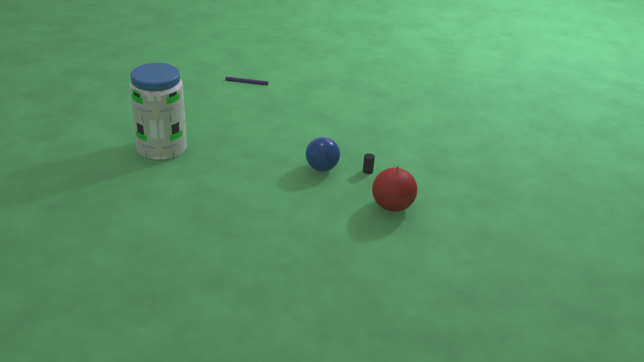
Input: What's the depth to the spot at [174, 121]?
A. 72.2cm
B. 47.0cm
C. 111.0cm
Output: C
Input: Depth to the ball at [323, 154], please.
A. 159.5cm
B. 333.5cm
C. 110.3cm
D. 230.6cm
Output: C
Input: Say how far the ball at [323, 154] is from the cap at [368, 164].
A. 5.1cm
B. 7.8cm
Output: B
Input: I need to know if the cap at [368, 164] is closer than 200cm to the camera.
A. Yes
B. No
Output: A
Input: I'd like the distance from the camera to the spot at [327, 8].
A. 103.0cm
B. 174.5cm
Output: B
